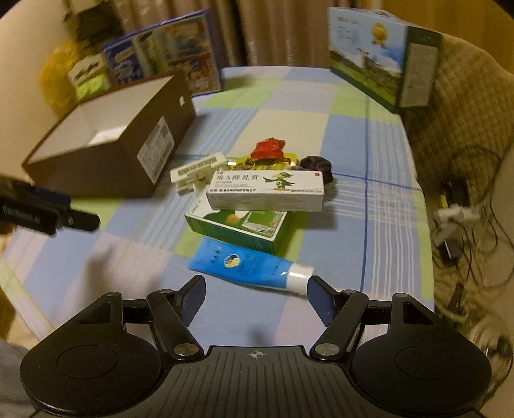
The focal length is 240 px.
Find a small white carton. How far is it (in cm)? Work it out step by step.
Pixel: (261, 189)
Edges: (207, 190), (323, 191)
Span in pixels = √((323 - 207)² + (191 - 190)²) = 116 px
Real span ≈ 12.6 cm
Distance = focal length · real span / span in pixels = 240 · 12.6 / 116 = 26.1 cm
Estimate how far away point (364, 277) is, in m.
0.235
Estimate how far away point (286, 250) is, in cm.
26.9
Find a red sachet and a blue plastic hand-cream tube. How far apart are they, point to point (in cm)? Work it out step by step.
Red sachet: at (268, 148), depth ≈ 34.2 cm
Blue plastic hand-cream tube: at (229, 261), depth ≈ 26.0 cm
Difference in the image plane ≈ 15.8 cm
Depth difference = 34.2 - 26.0 = 8.2 cm
Distance = √(difference in the image plane² + depth difference²) = √(15.8² + 8.2²) = 17.8 cm
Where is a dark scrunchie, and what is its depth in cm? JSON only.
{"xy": [313, 163], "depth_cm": 30.7}
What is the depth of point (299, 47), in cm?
123.1
